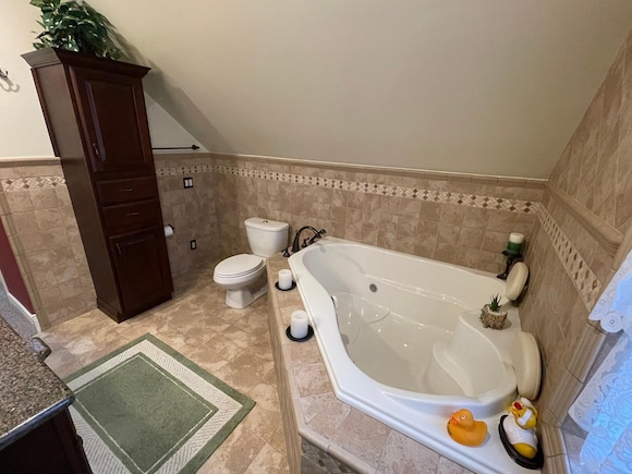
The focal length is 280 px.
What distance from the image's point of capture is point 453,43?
1173 millimetres

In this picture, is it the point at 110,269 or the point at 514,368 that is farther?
the point at 110,269

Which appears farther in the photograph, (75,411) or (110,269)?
(110,269)

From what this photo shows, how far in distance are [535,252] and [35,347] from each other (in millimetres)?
2089

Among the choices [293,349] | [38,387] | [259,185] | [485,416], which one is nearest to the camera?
[38,387]

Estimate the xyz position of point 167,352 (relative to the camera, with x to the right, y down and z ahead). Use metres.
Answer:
(-0.99, 0.77, 1.84)

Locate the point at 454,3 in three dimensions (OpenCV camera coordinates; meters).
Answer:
(0.51, -0.85, 1.06)

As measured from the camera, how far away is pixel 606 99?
3.44 feet

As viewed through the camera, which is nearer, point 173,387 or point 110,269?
point 173,387

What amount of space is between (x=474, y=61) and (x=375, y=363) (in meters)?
1.62

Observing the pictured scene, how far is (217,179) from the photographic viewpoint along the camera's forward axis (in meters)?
3.00

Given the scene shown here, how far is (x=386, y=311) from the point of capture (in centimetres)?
209

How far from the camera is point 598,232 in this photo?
761mm

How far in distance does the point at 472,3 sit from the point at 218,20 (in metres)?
1.17

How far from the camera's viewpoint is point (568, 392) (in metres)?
0.74

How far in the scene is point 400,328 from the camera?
1970 mm

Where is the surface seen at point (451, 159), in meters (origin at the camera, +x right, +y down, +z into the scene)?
(0.84, -0.48, 1.76)

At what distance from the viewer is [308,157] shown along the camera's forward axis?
230cm

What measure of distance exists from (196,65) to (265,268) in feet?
5.07

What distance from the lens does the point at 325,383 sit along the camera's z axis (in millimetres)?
1071

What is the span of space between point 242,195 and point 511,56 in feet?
7.58

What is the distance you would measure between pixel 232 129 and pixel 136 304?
5.25 ft

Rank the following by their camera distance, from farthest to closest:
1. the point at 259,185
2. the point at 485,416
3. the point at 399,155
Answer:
the point at 259,185 > the point at 399,155 > the point at 485,416
